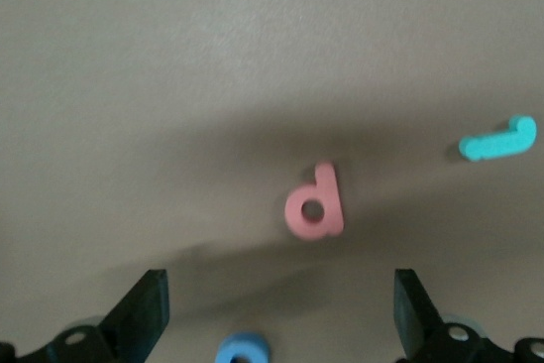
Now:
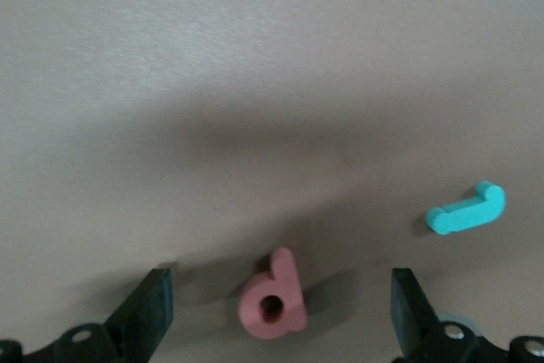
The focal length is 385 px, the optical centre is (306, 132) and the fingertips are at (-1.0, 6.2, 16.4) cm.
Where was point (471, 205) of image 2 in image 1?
[502, 134]
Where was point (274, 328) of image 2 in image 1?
[316, 229]
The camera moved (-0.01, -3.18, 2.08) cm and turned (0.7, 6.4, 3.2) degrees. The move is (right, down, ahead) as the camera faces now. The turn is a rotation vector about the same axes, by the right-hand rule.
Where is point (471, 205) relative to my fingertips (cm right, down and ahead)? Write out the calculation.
Match in image 1: (502, 134)
Lens distortion: small
With the camera's turn undone = (502, 134) rotated by (-0.7, -6.4, -3.2) degrees = (451, 129)
Parallax in y = 129 − 205 = -76 px
Pixels from centre = 129 − 132 = -3 px
Depth = (focal length × move down − pixels from centre × move ahead) ÷ parallax = (385 × (-3.18) − (-3) × 2.08) ÷ (-76) = (-1224.3 − (-6.24)) ÷ (-76) = -1218.06 ÷ (-76) = 16.0 cm
Right of the camera = (x − centre x) × depth ÷ focal length = (471 − 306) × 16.0 ÷ 385 = 6.9 cm
Down from the camera = (y − centre y) × depth ÷ focal length = (205 − 132) × 16.0 ÷ 385 = 3.0 cm
From the fingertips = (right, down, depth) − fingertips = (6.9, 3.0, 16.0) − (-1.0, 6.2, 16.4) = (7.9, -3.2, -0.4) cm
Between the fingers? no
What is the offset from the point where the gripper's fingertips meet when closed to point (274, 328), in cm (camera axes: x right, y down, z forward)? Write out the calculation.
Match in image 1: (316, 229)
Lens distortion: small
With the camera's turn undone = (316, 229) rotated by (-0.7, -6.4, -3.2) degrees = (278, 235)
Parallax in y = 235 − 328 = -93 px
Pixels from centre = 235 − 132 = 103 px
Depth = (focal length × move down − pixels from centre × move ahead) ÷ parallax = (385 × (-3.18) − 103 × 2.08) ÷ (-93) = (-1224.3 − 214.24) ÷ (-93) = -1438.54 ÷ (-93) = 15.5 cm
Right of the camera = (x − centre x) × depth ÷ focal length = (274 − 306) × 15.5 ÷ 385 = -1.3 cm
Down from the camera = (y − centre y) × depth ÷ focal length = (328 − 132) × 15.5 ÷ 385 = 7.9 cm
From the fingertips = (right, down, depth) − fingertips = (-1.3, 7.9, 15.5) − (-1.0, 6.2, 16.4) = (-0.3, 1.7, -0.9) cm
Between the fingers? maybe
